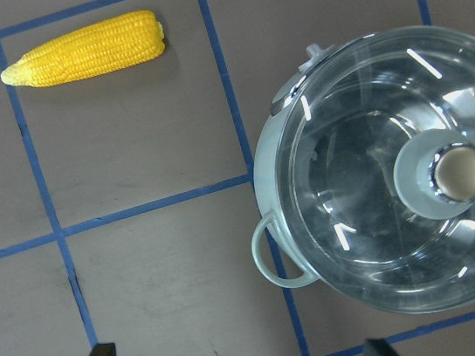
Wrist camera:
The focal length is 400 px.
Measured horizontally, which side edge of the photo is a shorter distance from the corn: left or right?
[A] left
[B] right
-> [A]
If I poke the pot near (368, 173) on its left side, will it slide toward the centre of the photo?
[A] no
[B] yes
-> [A]
